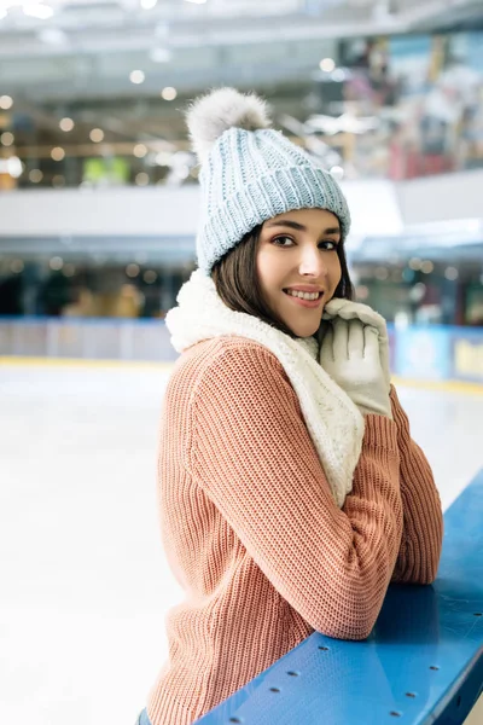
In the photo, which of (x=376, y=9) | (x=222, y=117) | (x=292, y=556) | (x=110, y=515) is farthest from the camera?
(x=376, y=9)

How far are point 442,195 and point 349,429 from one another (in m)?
13.6

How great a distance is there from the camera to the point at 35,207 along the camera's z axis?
18266 millimetres

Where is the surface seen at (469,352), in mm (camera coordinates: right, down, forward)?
(3297, -149, 12555)

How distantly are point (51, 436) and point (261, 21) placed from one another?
11.4 m

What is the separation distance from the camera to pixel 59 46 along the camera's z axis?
18109mm

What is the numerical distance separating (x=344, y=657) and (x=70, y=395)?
10247 millimetres

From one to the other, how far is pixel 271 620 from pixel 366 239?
15100mm

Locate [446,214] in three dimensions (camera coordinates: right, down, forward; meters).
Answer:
(3.33, -2.41, 14.10)

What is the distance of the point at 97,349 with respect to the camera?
53.3 ft

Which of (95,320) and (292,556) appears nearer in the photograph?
(292,556)

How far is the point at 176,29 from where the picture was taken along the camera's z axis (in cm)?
1697

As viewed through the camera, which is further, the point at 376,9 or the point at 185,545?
the point at 376,9

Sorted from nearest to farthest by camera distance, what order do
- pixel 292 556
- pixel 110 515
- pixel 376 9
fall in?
pixel 292 556 → pixel 110 515 → pixel 376 9

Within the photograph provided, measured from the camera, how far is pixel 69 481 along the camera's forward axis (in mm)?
5918

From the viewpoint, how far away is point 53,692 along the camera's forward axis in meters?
2.70

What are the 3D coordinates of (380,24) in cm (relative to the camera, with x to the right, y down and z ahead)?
(262, -633, 1627)

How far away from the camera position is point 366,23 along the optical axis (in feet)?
53.3

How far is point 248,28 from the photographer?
16.8 metres

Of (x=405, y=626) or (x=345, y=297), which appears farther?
(x=345, y=297)

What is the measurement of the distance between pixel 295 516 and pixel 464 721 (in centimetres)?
42

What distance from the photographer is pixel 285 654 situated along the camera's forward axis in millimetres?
1239

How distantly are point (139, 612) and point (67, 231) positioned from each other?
15.4 metres
